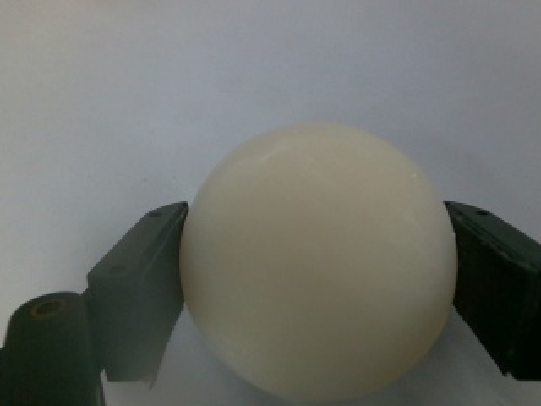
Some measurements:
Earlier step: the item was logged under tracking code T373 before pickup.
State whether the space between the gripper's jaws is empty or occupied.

Occupied

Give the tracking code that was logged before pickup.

The tracking code logged before pickup was T373.

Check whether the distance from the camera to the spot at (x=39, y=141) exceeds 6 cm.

yes

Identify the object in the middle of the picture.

It is a smooth, round, cream-coloured object that looks like a ball.

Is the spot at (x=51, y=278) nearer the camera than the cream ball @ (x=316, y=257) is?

no

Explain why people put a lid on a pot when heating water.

A lid traps heat and steam, so the water heats up faster.

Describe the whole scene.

A smooth, round, cream-coloured object sits between the two dark jaws of a gripper. Behind it is a plain, pale surface with soft shading, and nothing else stands out.

